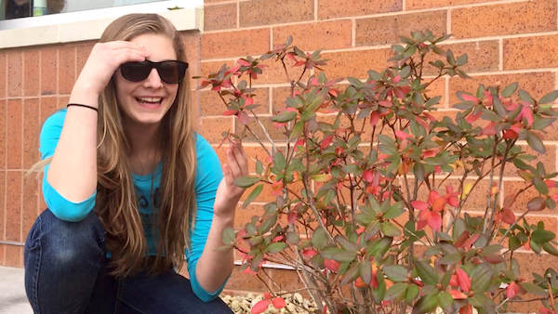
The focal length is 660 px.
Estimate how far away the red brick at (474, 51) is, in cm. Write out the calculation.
Edges: (427, 60), (498, 55)
Real span ~ 30.2 cm
Apparent span = sqrt((498 - 427)**2 + (60 - 55)**2) = 71 px
Distance = focal length * real span / apparent span = 660 * 30.2 / 71 = 280.7 cm
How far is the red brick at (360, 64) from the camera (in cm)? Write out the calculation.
Edges: (326, 66), (387, 62)
Real span ~ 27.7 cm
Apparent span = sqrt((387 - 326)**2 + (66 - 62)**2) = 61 px
Distance = focal length * real span / apparent span = 660 * 27.7 / 61 = 299.7 cm
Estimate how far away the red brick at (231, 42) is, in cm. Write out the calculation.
Edges: (200, 47), (270, 41)
Real span ~ 34.4 cm
Apparent span = sqrt((270 - 200)**2 + (47 - 41)**2) = 70 px
Distance = focal length * real span / apparent span = 660 * 34.4 / 70 = 324.3 cm
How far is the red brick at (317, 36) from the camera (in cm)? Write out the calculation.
Edges: (272, 40), (351, 33)
Real span ~ 36.9 cm
Apparent span = sqrt((351 - 272)**2 + (40 - 33)**2) = 79 px
Distance = focal length * real span / apparent span = 660 * 36.9 / 79 = 308.3 cm
